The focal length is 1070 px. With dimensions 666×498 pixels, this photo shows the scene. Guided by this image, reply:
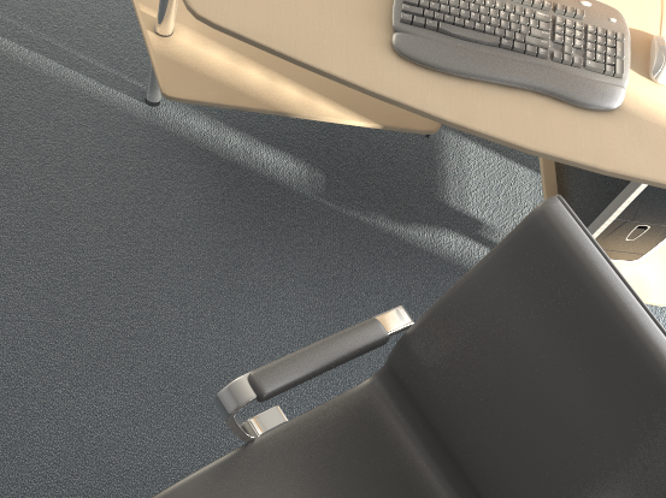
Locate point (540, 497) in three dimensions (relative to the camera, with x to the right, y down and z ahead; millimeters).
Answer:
(318, 383, 1652)

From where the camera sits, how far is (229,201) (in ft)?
8.66

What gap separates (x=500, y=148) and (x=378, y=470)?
4.23 feet

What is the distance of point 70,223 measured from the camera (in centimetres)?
251

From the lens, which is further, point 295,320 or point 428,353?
point 295,320

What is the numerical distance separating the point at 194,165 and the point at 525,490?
4.34 ft

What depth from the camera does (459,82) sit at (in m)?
2.02

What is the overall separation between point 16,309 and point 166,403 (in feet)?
1.32

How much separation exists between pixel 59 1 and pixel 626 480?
1.96 m

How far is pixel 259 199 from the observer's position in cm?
266

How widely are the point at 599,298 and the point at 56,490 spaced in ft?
4.15

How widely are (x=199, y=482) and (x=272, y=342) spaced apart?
777mm

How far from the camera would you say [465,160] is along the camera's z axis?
2872 millimetres

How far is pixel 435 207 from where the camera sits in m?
2.78

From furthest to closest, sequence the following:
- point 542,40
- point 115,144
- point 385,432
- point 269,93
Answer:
point 115,144, point 269,93, point 542,40, point 385,432

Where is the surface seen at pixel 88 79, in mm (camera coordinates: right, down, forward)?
(-622, -430, 2705)

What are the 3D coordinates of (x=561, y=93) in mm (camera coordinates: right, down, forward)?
(427, -291, 2053)

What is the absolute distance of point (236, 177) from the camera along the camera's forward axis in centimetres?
268

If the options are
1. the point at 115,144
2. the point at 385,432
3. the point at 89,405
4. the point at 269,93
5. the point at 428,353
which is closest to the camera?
the point at 428,353

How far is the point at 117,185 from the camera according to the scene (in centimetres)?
258

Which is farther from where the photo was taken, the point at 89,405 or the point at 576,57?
the point at 89,405

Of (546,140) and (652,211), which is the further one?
(652,211)

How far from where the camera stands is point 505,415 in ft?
5.44
